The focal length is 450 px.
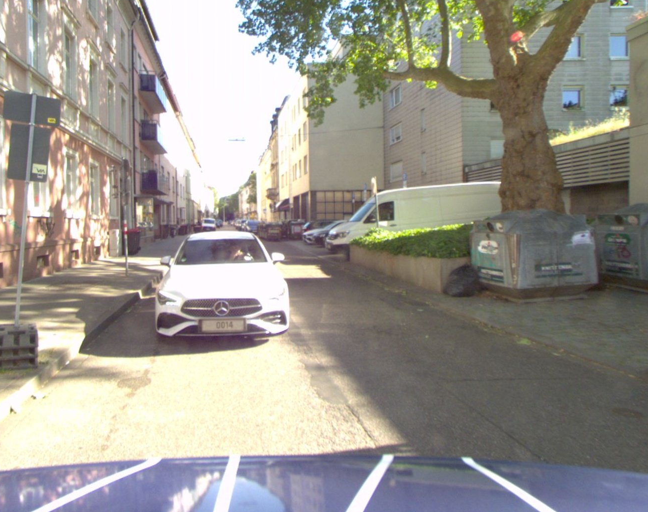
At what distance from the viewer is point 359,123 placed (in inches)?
1444

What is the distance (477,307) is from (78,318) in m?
7.15

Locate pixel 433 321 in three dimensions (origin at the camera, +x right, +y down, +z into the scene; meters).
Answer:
(1.77, 1.10, 8.47)

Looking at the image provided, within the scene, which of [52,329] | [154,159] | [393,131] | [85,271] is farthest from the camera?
[393,131]

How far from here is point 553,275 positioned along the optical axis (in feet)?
28.7

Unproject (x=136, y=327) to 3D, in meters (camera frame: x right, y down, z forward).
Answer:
(-3.16, 1.21, 7.17)

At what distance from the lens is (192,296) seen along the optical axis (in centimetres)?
565

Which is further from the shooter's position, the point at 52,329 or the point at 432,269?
the point at 432,269

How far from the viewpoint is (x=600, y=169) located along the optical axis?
19.4m

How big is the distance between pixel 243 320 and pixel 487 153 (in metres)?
23.2

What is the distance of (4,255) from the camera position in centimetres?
836

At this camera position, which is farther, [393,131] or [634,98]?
[393,131]

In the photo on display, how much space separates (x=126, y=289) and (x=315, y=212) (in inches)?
1068

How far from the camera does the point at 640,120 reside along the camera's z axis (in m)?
15.9

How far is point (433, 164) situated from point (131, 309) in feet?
78.9

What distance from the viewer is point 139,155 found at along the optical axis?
23168 mm

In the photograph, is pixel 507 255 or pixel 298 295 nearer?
pixel 507 255

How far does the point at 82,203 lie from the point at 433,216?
40.9 feet

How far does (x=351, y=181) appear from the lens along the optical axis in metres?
37.0

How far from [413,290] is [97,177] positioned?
1177cm

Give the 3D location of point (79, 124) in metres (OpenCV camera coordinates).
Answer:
(-7.97, -4.25, 13.26)

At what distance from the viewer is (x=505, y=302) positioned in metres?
9.47

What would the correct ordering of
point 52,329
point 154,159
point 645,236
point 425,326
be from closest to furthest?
point 52,329
point 425,326
point 645,236
point 154,159
